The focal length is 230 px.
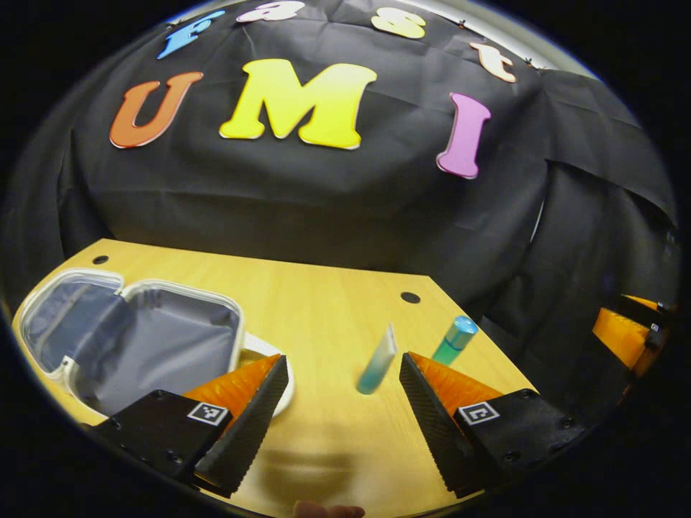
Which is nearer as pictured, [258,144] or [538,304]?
[258,144]

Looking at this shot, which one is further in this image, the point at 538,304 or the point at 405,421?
the point at 538,304

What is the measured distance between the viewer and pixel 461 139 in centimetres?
49.4

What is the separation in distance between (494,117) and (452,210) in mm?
385

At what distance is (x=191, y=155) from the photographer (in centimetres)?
41.1

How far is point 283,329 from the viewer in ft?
1.203

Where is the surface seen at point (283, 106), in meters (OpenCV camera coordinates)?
(-0.146, -0.407, 0.407)

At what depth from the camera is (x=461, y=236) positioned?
2.142ft

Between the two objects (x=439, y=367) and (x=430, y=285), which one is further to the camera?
(x=430, y=285)

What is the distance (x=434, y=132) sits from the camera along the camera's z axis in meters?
0.487

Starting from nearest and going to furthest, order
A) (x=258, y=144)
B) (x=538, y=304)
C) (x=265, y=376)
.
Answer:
(x=265, y=376) → (x=258, y=144) → (x=538, y=304)

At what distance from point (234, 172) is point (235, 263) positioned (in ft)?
0.841

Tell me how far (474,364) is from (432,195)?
0.498 meters

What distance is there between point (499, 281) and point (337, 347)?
0.750 metres

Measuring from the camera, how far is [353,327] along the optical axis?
41.5 cm

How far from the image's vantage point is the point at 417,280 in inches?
26.18

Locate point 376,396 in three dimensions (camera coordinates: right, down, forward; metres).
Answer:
(0.043, 0.226, 0.272)

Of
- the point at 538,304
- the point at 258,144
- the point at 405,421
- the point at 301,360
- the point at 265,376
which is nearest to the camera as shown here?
the point at 265,376

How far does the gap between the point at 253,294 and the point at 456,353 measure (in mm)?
388

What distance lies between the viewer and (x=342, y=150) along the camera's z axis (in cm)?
49.2

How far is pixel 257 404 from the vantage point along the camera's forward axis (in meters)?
0.079

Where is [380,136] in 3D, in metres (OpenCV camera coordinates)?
(0.085, -0.345, 0.485)

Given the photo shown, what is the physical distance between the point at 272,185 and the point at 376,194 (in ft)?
0.860
